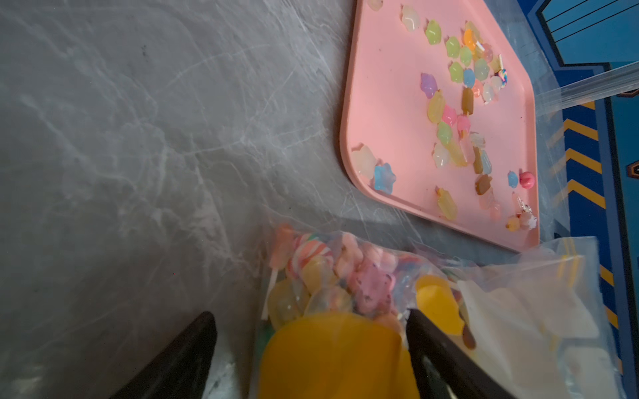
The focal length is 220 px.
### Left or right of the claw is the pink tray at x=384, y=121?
right

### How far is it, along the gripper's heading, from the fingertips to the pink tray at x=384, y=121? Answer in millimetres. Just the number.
111

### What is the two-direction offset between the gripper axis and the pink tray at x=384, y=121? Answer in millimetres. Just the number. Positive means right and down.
(54, -59)

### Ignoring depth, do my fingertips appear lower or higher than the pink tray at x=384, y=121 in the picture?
lower

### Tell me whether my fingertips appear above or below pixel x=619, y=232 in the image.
below

